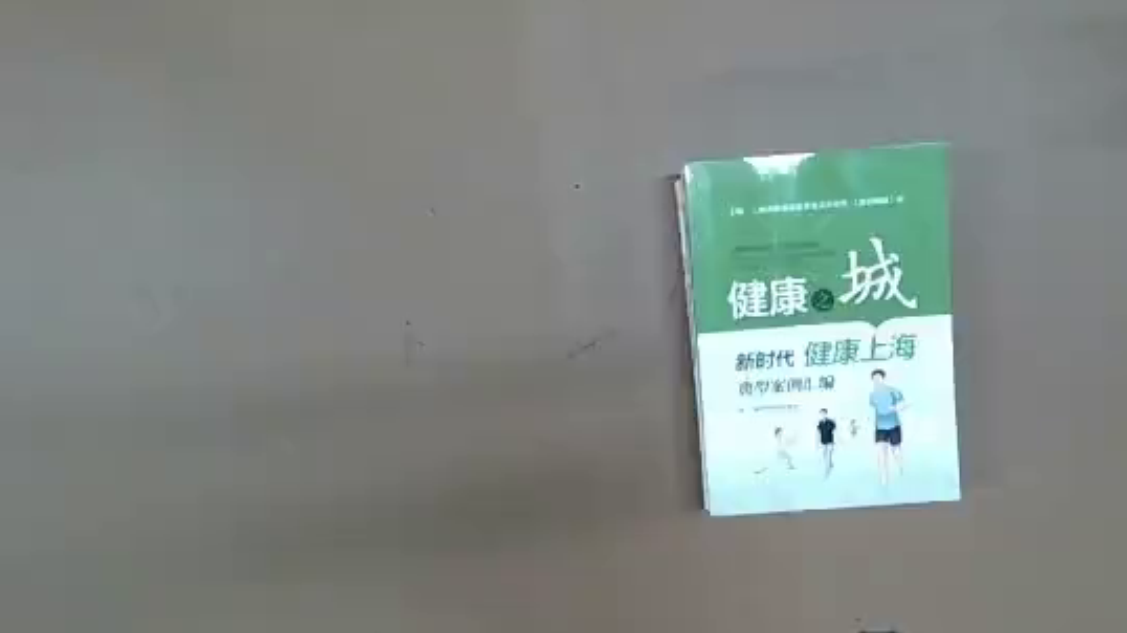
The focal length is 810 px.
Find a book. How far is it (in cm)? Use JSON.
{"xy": [815, 254], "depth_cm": 53.7}
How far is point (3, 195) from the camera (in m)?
0.570
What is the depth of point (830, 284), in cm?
54.0
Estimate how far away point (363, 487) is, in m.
0.597
